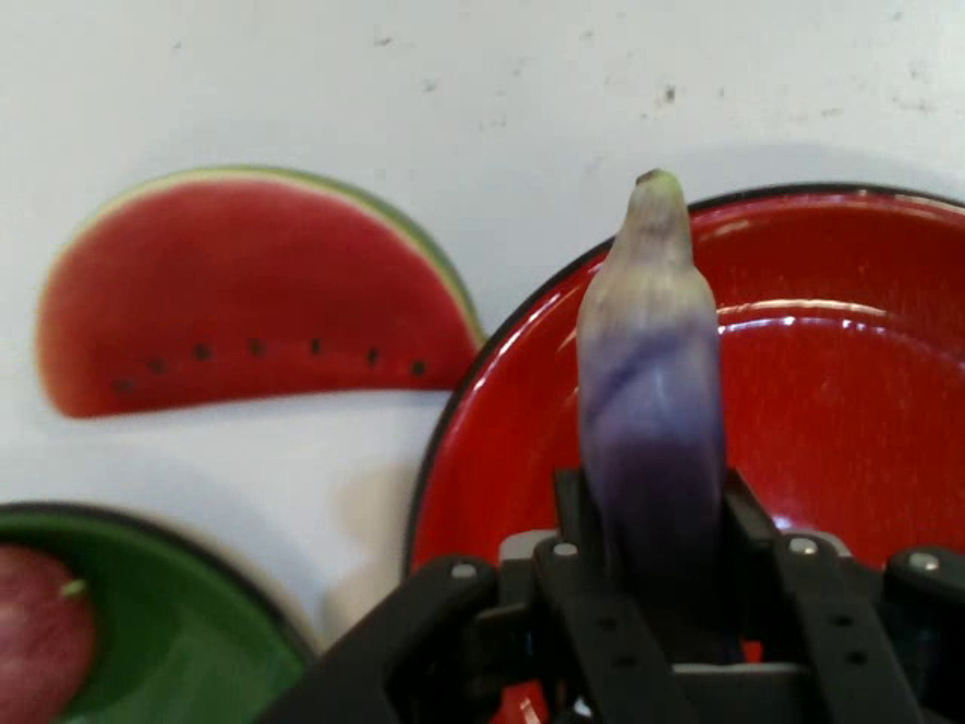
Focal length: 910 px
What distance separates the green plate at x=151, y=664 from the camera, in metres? 0.30 m
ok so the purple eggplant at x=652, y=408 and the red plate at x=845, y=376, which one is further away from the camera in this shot the red plate
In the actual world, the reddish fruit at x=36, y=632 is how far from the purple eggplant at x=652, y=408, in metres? 0.21 m
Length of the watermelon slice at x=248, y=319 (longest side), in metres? 0.13 m
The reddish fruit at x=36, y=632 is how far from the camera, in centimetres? 27 cm
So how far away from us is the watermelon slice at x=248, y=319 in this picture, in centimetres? 29 cm
